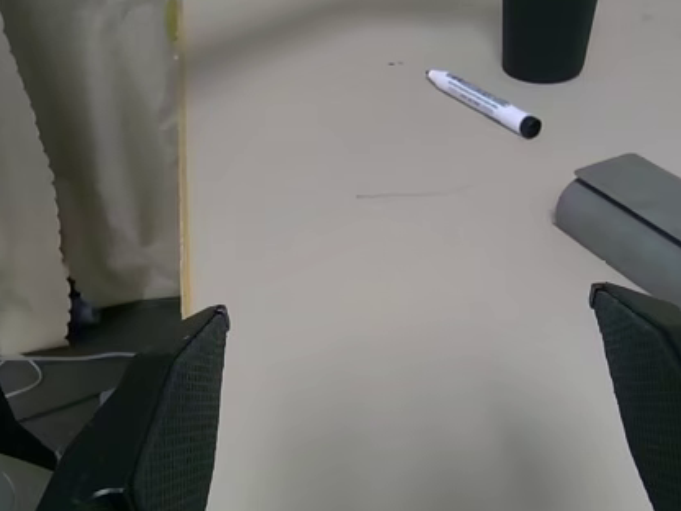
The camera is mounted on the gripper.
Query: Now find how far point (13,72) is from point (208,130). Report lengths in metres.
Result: 0.805
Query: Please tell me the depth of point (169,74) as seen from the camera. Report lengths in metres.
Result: 1.185
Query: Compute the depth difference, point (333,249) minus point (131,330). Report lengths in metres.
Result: -1.061
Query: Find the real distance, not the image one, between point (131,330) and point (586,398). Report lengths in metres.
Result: 1.277
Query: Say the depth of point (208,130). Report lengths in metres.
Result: 0.454
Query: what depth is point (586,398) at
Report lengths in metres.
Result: 0.254
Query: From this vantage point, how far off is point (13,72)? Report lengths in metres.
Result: 1.088
